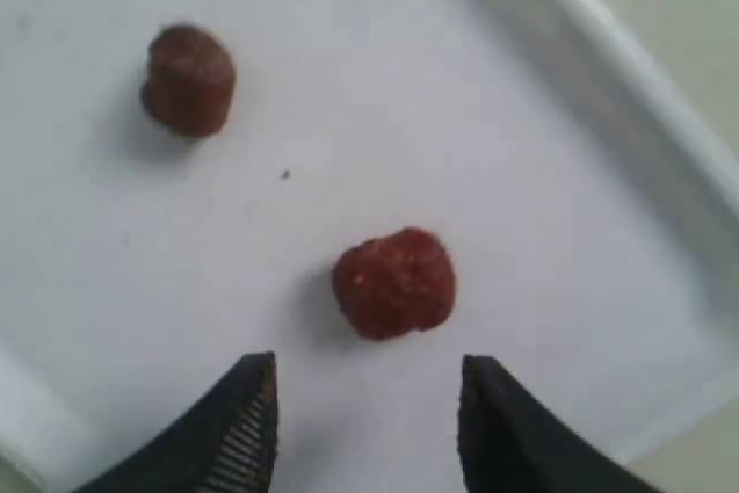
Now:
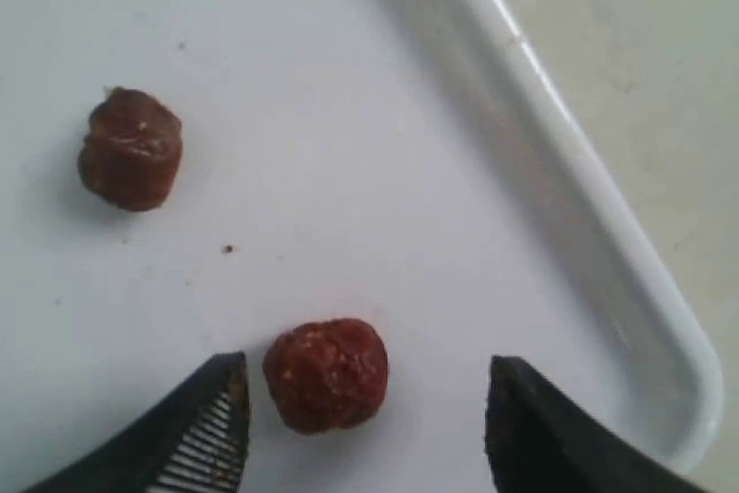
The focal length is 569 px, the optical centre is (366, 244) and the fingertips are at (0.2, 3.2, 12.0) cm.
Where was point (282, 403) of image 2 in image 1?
[352, 313]
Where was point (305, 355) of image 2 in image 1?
[374, 261]
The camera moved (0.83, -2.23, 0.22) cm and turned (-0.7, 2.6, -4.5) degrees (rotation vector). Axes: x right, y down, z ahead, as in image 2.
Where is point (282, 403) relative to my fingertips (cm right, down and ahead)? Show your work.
Match in image 1: (352, 313)
Lens distortion: small
Corrected for the turn = (352, 313) rotated by (0.7, -2.6, 4.5) degrees = (321, 304)
Parallax in y = 304 - 403 = -99 px
Pixels from centre = 304 - 244 = 60 px
Depth = (focal length * move down - pixels from centre * move ahead) / parallax = (569 * (-2.23) - 60 * 0.22) / (-99) = (-1268.87 - 13.2) / (-99) = -1282.07 / (-99) = 13.0 cm
Right of the camera = (x - centre x) * depth / focal length = (282 - 366) * 13.0 / 569 = -1.9 cm
Down from the camera = (y - centre y) * depth / focal length = (403 - 244) * 13.0 / 569 = 3.6 cm
From the fingertips = (right, down, depth) - fingertips = (-1.9, 3.6, 13.0) - (0.2, 3.2, 12.0) = (-2.1, 0.4, 1.0) cm
Would closing now pinch that exact spot? maybe
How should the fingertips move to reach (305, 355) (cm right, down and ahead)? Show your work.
Match in image 1: (374, 261)
Lens distortion: small
Corrected for the turn = (374, 261) rotated by (0.7, -2.6, 4.5) degrees = (347, 254)
Parallax in y = 254 - 355 = -101 px
Pixels from centre = 254 - 244 = 10 px
Depth = (focal length * move down - pixels from centre * move ahead) / parallax = (569 * (-2.23) - 10 * 0.22) / (-101) = (-1268.87 - 2.2) / (-101) = -1271.07 / (-101) = 12.6 cm
Right of the camera = (x - centre x) * depth / focal length = (305 - 366) * 12.6 / 569 = -1.4 cm
Down from the camera = (y - centre y) * depth / focal length = (355 - 244) * 12.6 / 569 = 2.5 cm
From the fingertips = (right, down, depth) - fingertips = (-1.4, 2.5, 12.6) - (0.2, 3.2, 12.0) = (-1.6, -0.7, 0.6) cm
Would closing now pinch that exact spot? maybe
